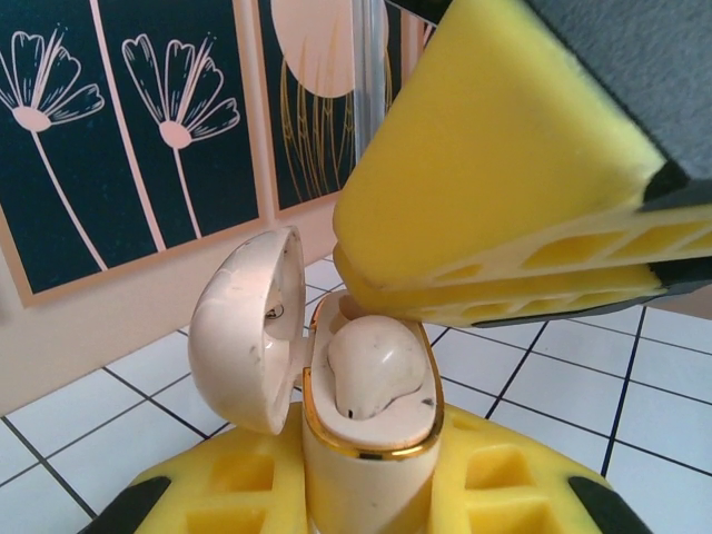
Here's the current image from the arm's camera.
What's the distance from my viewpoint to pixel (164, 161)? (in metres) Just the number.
0.53
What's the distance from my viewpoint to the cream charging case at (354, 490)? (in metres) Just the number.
0.06
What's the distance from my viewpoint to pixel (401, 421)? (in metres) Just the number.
0.06
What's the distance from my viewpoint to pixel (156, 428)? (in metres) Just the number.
0.42
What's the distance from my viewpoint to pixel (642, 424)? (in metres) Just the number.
0.40
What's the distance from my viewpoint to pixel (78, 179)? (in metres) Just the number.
0.45
